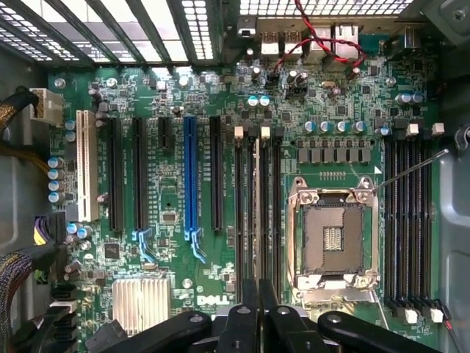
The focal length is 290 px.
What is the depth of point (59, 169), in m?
0.231
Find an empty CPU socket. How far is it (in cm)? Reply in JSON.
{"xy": [335, 239], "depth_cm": 24.0}
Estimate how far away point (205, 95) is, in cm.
23.6
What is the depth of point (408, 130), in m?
0.223
